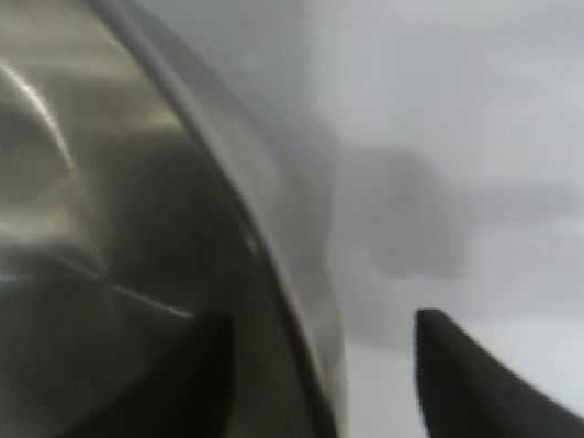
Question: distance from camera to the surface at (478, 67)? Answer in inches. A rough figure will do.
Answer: About 6 inches.

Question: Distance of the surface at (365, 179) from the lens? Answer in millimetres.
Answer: About 165 millimetres.

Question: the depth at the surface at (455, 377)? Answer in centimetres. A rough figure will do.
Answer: About 9 centimetres.

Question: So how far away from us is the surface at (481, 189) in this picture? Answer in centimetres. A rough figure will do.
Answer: About 16 centimetres.

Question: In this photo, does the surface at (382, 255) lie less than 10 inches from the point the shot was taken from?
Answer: Yep.

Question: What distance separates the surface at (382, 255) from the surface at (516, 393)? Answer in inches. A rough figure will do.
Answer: About 3 inches.

